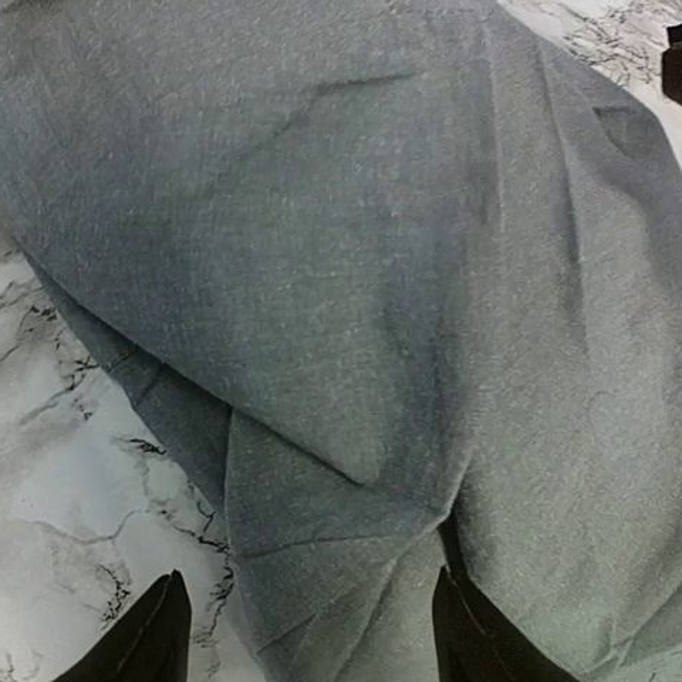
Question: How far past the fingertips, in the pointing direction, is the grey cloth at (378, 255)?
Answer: 5.5 centimeters.

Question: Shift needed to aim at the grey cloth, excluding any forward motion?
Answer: 1.7 centimeters right and 6.0 centimeters up.

